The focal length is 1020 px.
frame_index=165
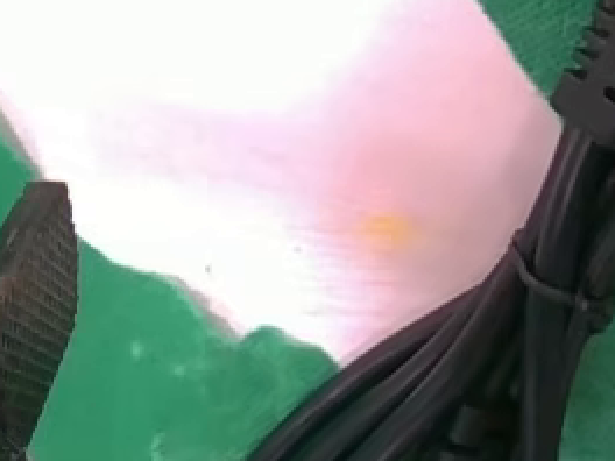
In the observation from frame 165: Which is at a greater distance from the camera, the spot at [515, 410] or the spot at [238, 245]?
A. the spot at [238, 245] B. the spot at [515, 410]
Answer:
A.
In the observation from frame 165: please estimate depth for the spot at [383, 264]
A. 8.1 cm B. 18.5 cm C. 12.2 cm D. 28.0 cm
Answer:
B.
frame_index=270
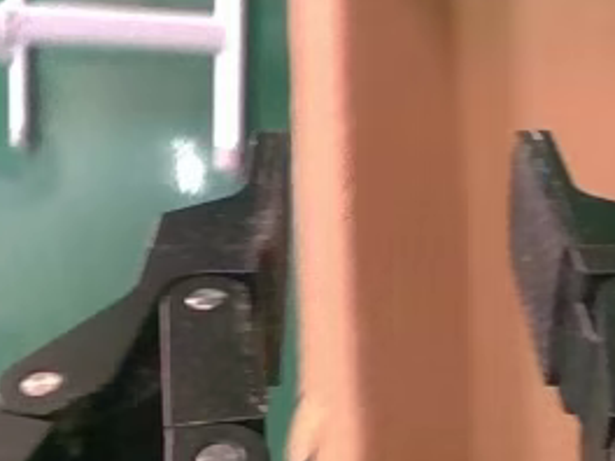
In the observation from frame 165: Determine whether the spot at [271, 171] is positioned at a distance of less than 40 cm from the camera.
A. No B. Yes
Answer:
B.
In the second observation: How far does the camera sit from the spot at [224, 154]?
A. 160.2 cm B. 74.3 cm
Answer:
A.
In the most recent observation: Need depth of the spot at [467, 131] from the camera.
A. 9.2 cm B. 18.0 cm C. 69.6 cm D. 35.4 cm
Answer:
D.
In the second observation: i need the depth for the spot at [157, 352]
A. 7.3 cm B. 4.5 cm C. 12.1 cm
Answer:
C.
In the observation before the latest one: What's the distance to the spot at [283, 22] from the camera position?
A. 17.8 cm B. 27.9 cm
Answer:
A.
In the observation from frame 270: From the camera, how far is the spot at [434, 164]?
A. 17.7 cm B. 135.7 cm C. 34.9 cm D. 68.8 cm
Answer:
C.
